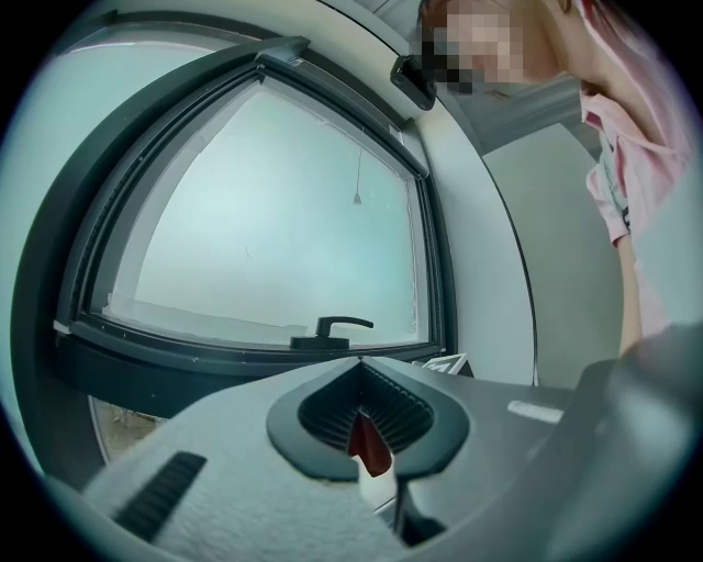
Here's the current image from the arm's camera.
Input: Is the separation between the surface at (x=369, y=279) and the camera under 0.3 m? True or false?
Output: false
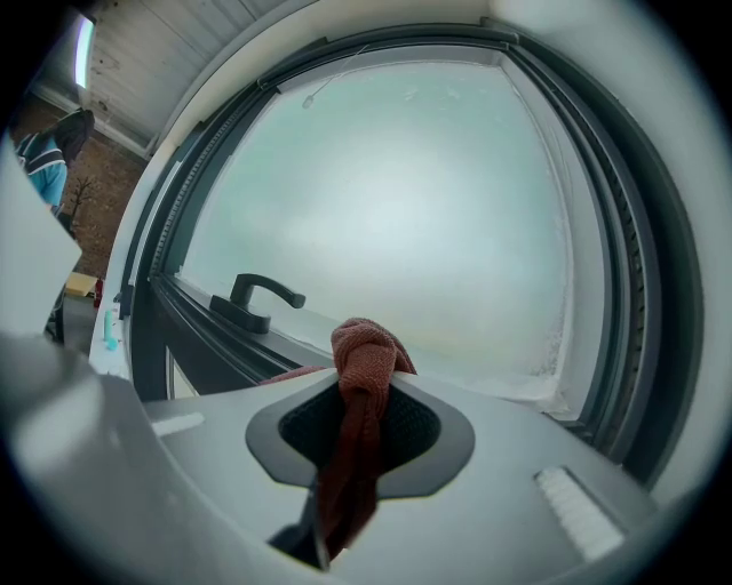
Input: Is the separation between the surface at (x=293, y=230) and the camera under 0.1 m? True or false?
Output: false
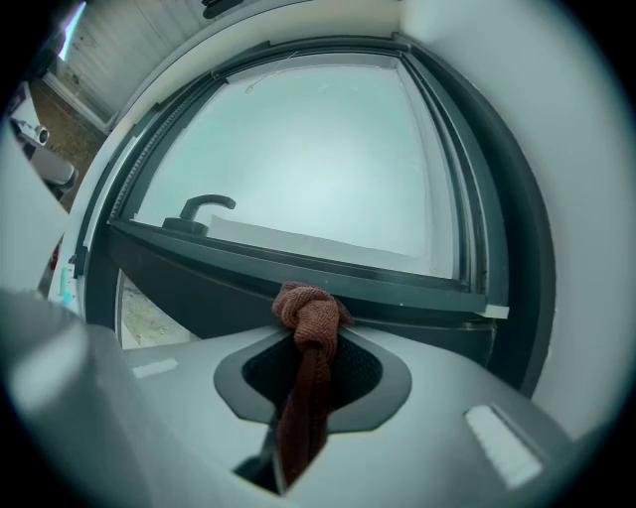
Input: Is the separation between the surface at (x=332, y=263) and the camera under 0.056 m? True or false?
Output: false
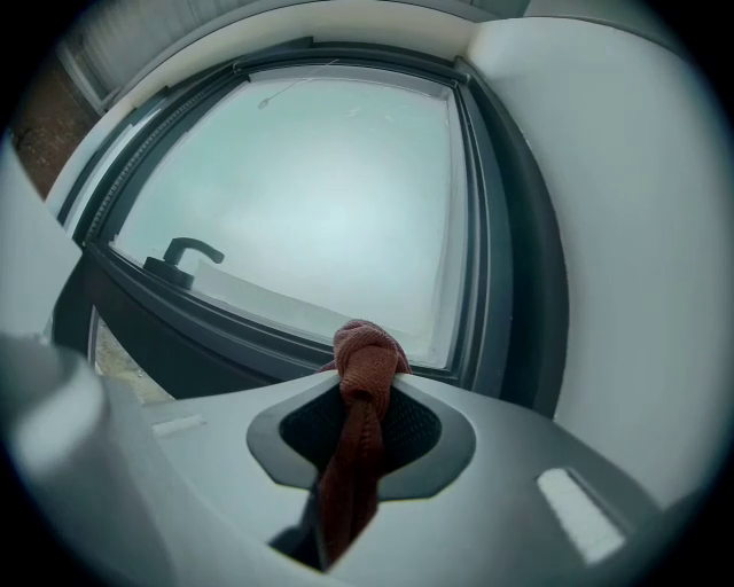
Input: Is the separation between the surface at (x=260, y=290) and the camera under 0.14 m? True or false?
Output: false
